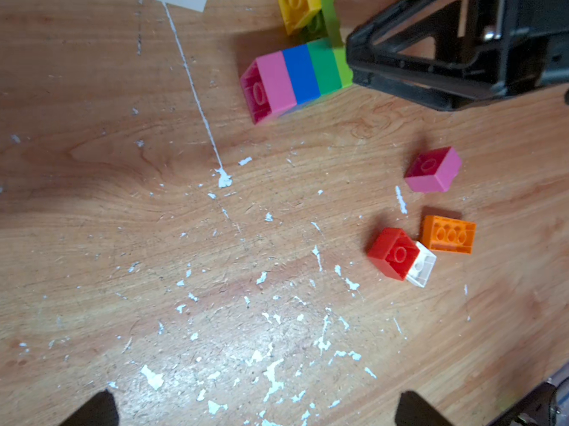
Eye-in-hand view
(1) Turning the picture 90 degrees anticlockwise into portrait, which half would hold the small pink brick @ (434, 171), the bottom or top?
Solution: top
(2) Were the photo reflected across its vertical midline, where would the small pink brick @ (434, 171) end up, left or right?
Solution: left
